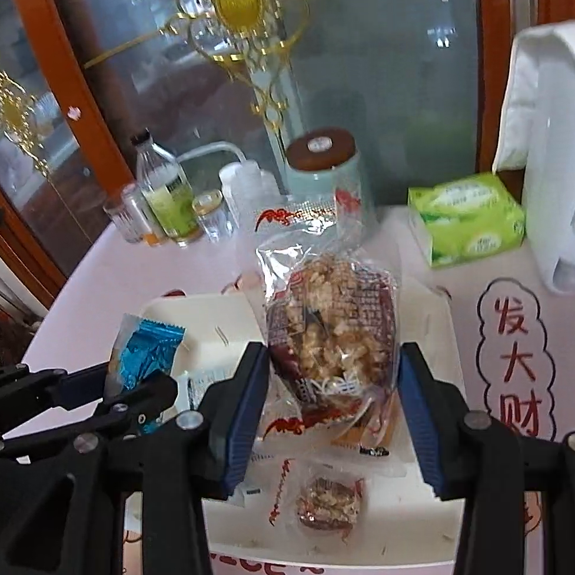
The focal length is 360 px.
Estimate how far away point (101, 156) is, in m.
0.552
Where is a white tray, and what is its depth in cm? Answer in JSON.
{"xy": [407, 528], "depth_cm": 24.0}
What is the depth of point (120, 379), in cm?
15.8
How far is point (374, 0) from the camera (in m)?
0.354
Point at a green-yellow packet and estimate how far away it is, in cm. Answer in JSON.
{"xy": [466, 220], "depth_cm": 40.0}
